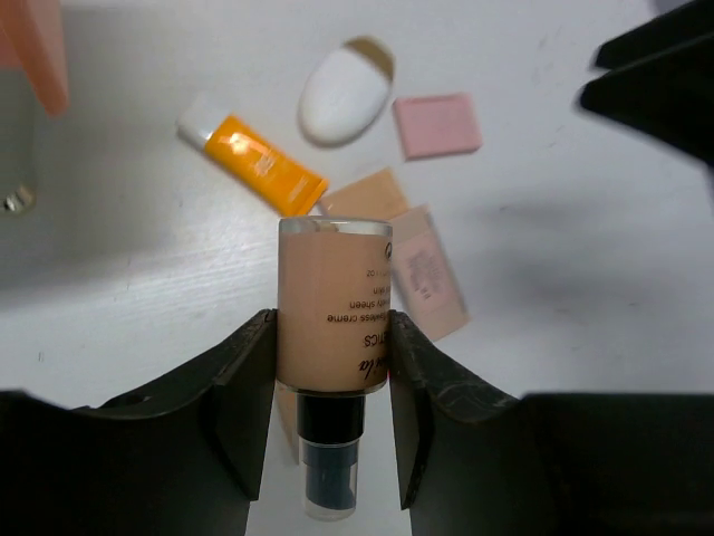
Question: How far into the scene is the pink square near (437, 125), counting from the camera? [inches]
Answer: 15.1in

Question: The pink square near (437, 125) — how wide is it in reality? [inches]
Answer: 2.1in

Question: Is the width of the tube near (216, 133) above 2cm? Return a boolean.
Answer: true

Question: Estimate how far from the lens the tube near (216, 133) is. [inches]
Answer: 12.7in

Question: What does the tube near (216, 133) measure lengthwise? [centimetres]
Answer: 11.4cm

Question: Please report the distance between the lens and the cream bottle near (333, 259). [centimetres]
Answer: 12.8cm

